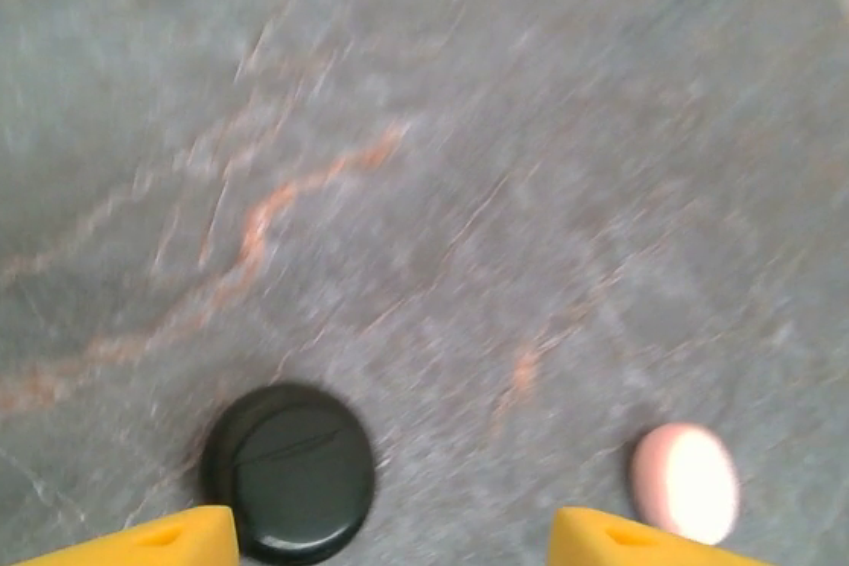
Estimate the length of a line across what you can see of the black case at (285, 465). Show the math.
True size ≈ 4.8 cm
Edges: (237, 400), (345, 546)
Size in pixels = √((345 − 237)² + (546 − 400)²) = 182 px
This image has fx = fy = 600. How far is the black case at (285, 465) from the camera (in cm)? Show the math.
Depth = focal length × true size / size in pixels = 600 × 4.8 / 182 = 15.8 cm
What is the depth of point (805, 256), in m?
0.383
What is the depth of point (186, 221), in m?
0.179
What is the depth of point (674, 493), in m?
0.229
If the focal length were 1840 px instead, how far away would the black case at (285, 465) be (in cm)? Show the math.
Depth = focal length × true size / size in pixels = 1840 × 4.8 / 182 = 48.5 cm
